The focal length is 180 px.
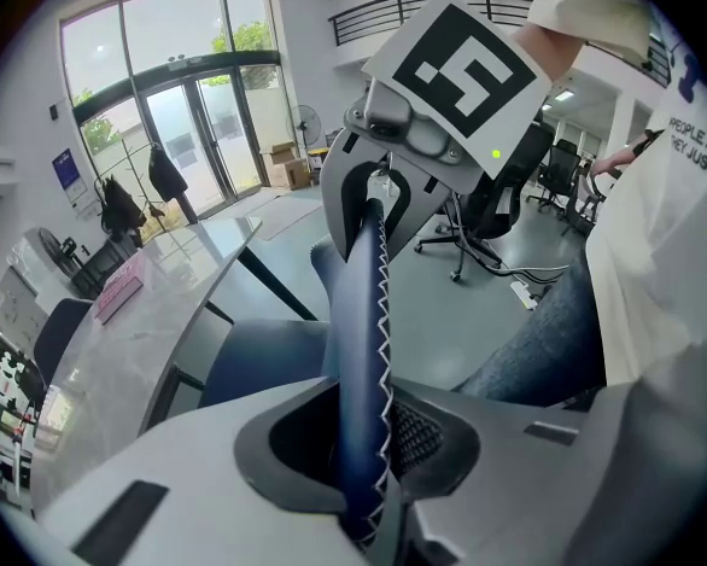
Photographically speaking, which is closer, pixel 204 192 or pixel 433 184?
pixel 433 184

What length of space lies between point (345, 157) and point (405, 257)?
4.336ft

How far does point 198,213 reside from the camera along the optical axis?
2535mm

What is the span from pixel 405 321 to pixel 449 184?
0.952m

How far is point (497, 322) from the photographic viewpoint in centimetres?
92.4

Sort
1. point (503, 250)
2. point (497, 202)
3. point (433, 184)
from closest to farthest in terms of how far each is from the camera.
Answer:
point (433, 184)
point (497, 202)
point (503, 250)

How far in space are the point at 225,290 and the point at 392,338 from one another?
4.575 feet

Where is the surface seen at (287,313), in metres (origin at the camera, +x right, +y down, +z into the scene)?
(-0.434, 0.199, 1.153)

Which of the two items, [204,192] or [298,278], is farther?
[204,192]

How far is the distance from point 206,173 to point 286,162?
1.430 meters

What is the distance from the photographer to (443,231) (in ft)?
5.194

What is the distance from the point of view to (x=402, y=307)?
108.2 centimetres

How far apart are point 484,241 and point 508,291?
0.589 meters

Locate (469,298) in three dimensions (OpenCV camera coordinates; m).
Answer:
(0.756, 0.099, 1.068)

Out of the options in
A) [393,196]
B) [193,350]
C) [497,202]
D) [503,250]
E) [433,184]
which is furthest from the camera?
[393,196]

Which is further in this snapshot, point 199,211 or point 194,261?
point 199,211

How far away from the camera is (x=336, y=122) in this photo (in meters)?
3.587

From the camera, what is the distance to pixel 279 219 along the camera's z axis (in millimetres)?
2153

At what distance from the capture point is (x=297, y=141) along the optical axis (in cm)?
320.3

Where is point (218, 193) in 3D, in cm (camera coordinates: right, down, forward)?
(-244.7, -165.1, 269.7)

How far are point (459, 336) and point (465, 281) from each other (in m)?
0.442

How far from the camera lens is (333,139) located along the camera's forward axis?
3.295 metres

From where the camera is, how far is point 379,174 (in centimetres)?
322.9
